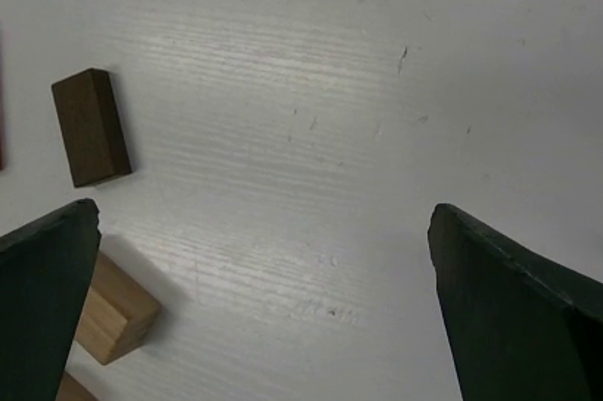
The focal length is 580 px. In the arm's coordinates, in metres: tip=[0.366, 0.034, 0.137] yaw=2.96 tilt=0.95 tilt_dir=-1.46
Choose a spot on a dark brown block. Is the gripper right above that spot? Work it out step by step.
Dark brown block: at (86, 105)
Where the gripper would land: (378, 188)
Offset right in the picture ≈ -0.152 m
Offset up in the picture ≈ 0.042 m
Picture right, in the arm's axes = (cos(yaw), sin(yaw)) = (cos(2.96), sin(2.96)) = (-0.984, 0.181)
Picture up, in the arm's axes = (-sin(yaw), cos(yaw)) = (-0.181, -0.984)
Move = offset right * picture right + offset up * picture up = -0.152 * (-0.984, 0.181) + 0.042 * (-0.181, -0.984) = (0.142, -0.069) m
Goal = tip + move = (0.366, 0.034) + (0.142, -0.069) = (0.508, -0.035) m
Length of the move = sqrt(0.142^2 + (-0.069)^2) = 0.158 m
Lined up (within 0.02 m)? 0.158 >= 0.02, so no
